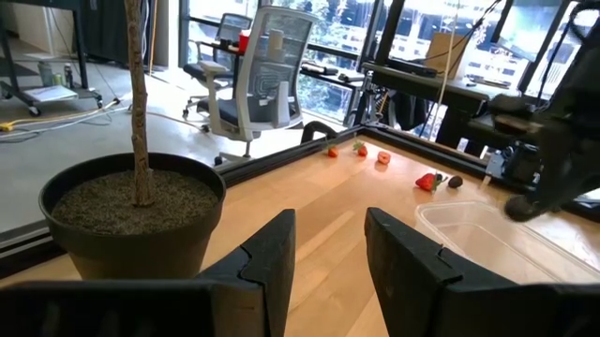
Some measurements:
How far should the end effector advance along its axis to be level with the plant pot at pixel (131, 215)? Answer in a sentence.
In the gripper's forward direction, the gap from the tips to the plant pot at pixel (131, 215) measures 10.4 centimetres.
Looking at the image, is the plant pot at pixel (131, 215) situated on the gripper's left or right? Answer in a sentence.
The plant pot at pixel (131, 215) lies to the gripper's left.
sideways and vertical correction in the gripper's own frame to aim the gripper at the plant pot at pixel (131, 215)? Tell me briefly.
Shift 13.8 centimetres to the left and 5.3 centimetres down.
